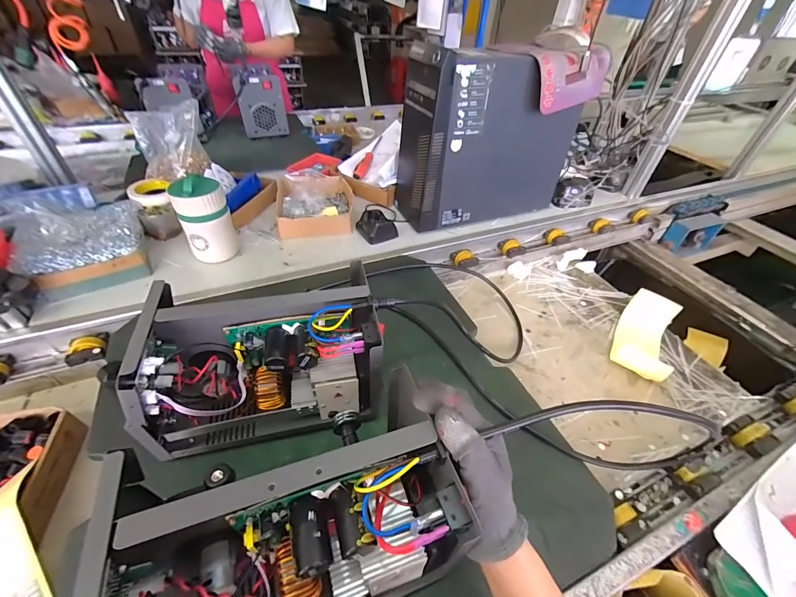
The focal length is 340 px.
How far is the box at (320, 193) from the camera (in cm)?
88.1
